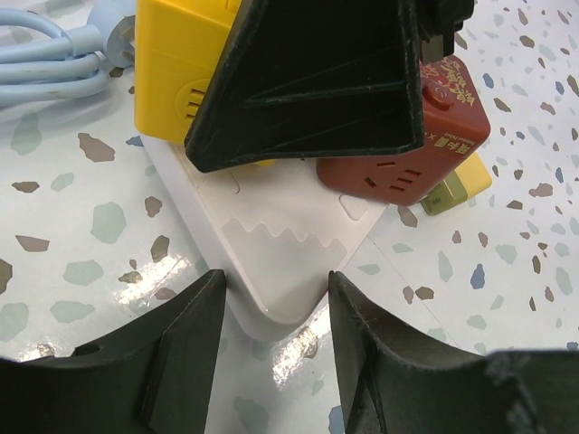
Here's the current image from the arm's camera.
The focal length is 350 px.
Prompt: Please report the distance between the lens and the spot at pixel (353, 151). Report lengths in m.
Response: 0.113

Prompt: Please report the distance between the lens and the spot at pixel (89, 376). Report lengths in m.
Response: 0.048

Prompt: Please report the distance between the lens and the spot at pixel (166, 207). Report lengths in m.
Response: 0.184

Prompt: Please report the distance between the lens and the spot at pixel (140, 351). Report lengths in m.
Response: 0.070

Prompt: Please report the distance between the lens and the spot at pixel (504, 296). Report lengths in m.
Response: 0.242

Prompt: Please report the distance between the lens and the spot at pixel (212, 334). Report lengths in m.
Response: 0.120

